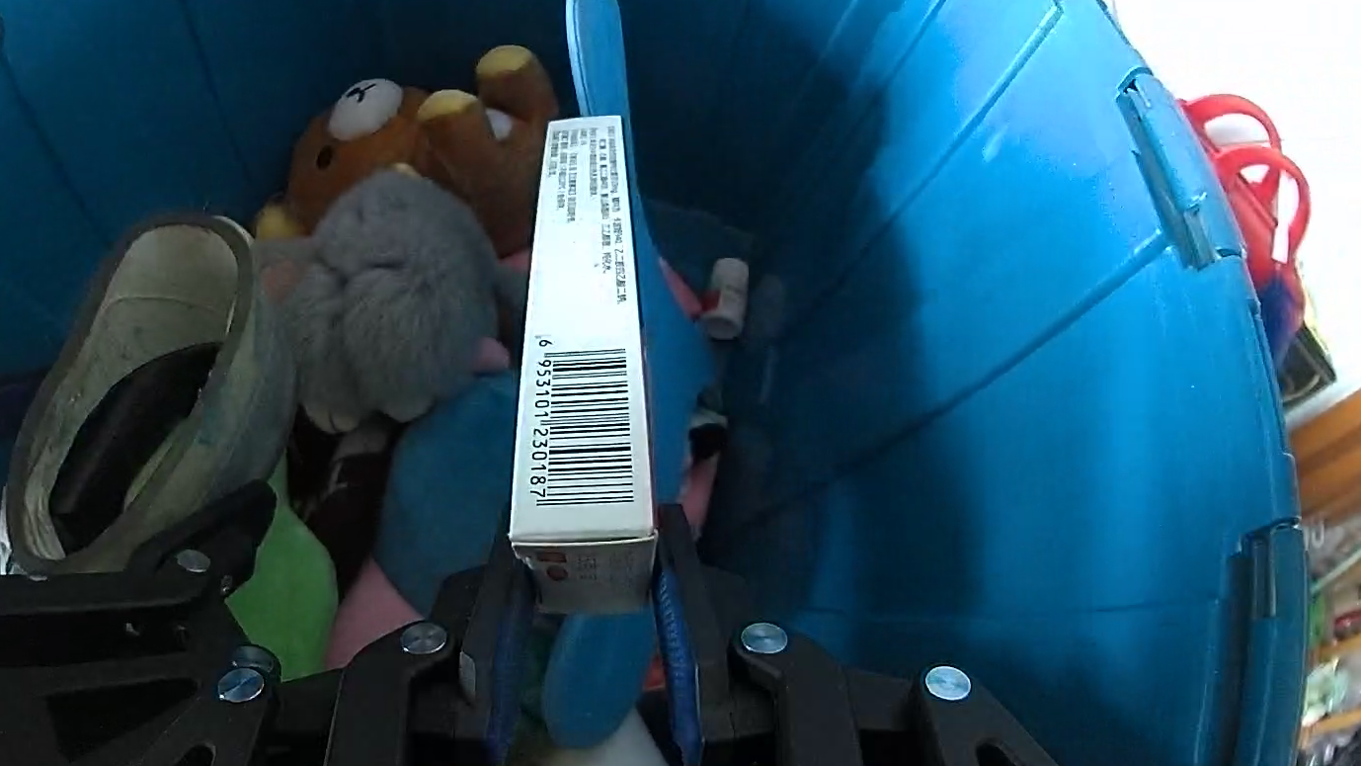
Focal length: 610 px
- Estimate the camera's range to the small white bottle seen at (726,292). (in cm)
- I'd say 39.0cm.
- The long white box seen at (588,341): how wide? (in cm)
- Just about 2.3cm.
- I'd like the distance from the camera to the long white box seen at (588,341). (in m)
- Maybe 0.117m.
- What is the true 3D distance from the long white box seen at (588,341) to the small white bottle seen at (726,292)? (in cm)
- Estimated: 29.0cm.
